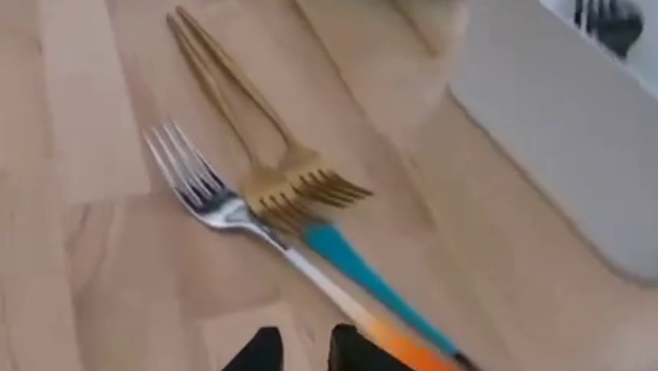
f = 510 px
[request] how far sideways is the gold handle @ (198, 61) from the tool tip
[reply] Left 2.1 inches
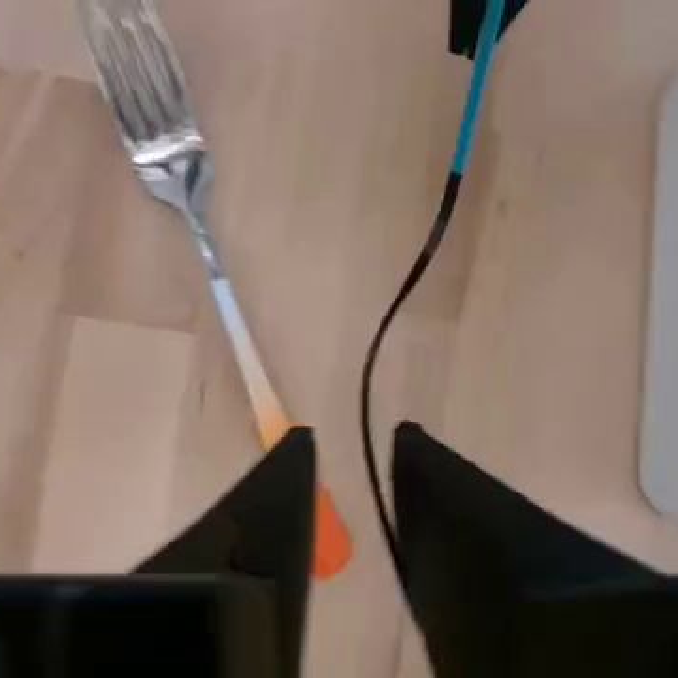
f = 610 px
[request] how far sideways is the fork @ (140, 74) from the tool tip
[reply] Left 2.6 inches
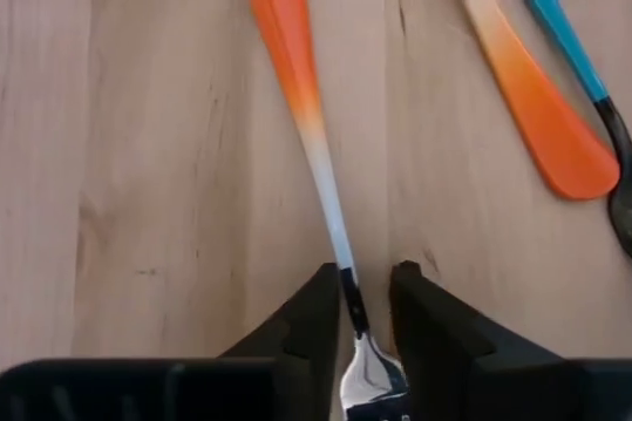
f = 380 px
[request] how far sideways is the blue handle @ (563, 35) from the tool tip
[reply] Right 2.3 inches
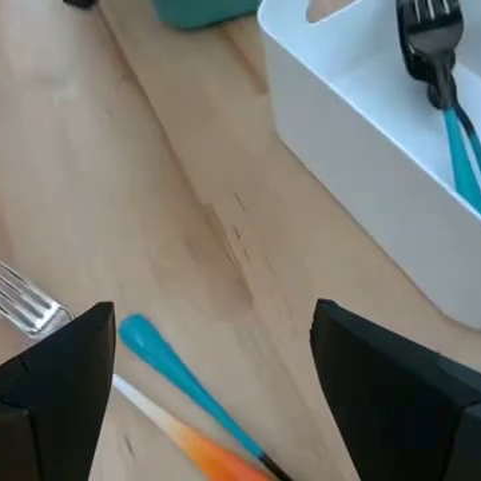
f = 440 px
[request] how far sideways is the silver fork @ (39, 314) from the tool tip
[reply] Left 3.6 inches
